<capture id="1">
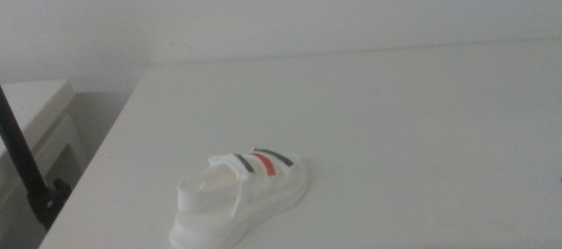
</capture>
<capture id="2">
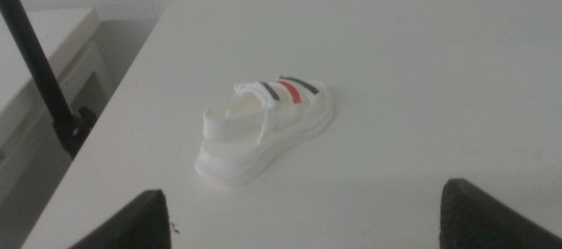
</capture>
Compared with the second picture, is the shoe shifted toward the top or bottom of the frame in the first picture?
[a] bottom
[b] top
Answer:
a
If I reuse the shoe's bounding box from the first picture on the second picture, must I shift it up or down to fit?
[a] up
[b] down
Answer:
a
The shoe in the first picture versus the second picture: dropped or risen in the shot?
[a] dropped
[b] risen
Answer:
a
